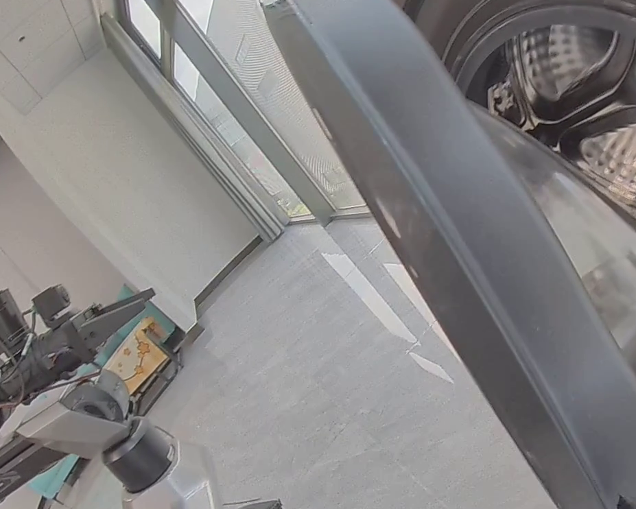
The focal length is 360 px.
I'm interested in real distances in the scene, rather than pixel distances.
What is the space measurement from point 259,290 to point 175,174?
63.65 inches

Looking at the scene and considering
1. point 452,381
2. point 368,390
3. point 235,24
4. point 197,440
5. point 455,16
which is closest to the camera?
point 455,16

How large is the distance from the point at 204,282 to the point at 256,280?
819mm

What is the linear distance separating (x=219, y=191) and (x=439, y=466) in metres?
3.44

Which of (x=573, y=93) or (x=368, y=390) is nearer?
(x=573, y=93)

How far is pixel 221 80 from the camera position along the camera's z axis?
8.128 ft

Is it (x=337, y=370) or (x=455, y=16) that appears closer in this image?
(x=455, y=16)

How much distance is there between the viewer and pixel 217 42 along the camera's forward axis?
236.5cm

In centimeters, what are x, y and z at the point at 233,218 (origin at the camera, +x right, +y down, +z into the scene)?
(-83.8, -36.2, 371.2)

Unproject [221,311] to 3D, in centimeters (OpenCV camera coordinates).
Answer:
(-80.4, 44.4, 302.9)

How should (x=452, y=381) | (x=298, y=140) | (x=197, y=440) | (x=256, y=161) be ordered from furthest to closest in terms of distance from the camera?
(x=256, y=161), (x=298, y=140), (x=197, y=440), (x=452, y=381)

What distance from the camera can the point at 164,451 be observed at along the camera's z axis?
1.507 ft

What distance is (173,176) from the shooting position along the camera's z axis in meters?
3.49

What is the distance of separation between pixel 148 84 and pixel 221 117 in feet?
2.93

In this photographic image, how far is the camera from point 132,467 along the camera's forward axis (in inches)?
16.55

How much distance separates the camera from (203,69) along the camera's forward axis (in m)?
2.44

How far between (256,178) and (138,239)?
3.942 ft

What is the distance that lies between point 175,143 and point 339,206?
1.90 meters

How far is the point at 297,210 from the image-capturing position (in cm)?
336.4

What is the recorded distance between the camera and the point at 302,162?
268.2 cm

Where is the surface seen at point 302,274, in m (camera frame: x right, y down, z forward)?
(-0.093, 0.121, 2.238)

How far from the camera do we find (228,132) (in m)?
3.33

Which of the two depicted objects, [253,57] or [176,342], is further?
[176,342]
